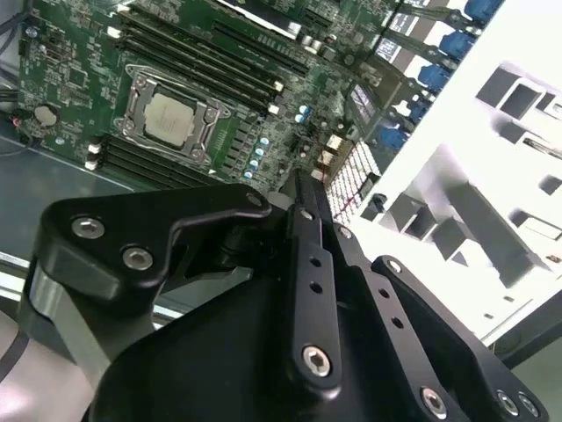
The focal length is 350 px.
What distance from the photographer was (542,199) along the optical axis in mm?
386

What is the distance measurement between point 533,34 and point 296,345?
0.38 metres

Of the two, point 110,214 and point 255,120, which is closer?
point 110,214

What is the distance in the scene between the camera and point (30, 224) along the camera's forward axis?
1.320 feet

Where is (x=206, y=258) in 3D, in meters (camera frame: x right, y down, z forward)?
(-0.022, 0.015, 0.107)

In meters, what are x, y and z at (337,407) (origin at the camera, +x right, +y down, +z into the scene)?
(0.011, 0.037, 0.064)

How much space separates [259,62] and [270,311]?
0.28 m

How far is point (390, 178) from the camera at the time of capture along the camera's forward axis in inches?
7.90

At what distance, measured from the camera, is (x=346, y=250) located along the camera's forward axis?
0.12 meters

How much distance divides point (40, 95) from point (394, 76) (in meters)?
0.33

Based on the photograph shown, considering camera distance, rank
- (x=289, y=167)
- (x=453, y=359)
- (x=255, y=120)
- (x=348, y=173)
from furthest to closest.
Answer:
(x=289, y=167), (x=255, y=120), (x=348, y=173), (x=453, y=359)

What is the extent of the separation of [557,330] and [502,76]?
192.7 centimetres

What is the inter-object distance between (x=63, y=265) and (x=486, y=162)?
1.319 ft

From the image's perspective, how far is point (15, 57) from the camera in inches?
12.76

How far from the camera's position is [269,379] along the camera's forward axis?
0.07 m

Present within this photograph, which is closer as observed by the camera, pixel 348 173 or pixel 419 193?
pixel 348 173

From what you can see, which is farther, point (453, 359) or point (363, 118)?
point (363, 118)

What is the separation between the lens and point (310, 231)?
11.4 centimetres

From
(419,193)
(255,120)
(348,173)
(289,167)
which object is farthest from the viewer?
(419,193)

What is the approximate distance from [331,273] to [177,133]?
0.942ft

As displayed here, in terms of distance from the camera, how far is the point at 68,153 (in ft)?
1.20

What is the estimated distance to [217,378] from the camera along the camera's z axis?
0.201 feet

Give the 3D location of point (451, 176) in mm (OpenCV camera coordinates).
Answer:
(188, -35, 378)
